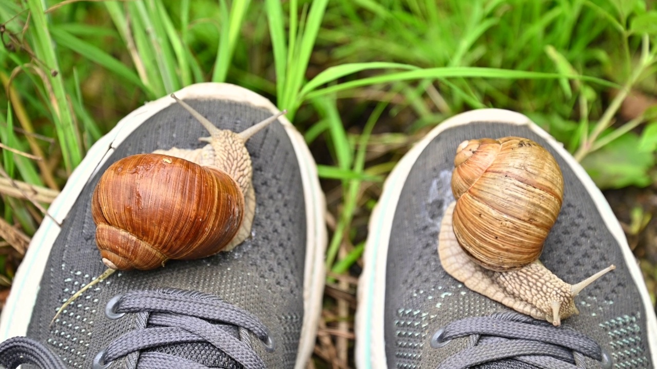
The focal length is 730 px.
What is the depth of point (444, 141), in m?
0.264
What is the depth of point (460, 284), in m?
0.238
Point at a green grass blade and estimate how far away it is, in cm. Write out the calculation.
Location: (445, 75)
Endpoints: (304, 96), (616, 85)
Size in the image = sqrt((616 - 304)^2 + (96 - 85)^2) = 312 px
Real size: about 10.4 cm
Depth = focal length * real size / size in the image = 730 * 10.4 / 312 = 24.3 cm
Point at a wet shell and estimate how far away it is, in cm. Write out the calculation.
Location: (161, 210)
Endpoints: (94, 217), (244, 203)
Size in the image = sqrt((244 - 94)^2 + (217 - 203)^2) = 151 px
Real size: about 4.3 cm
Depth = focal length * real size / size in the image = 730 * 4.3 / 151 = 20.8 cm
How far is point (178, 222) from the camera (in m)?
0.207
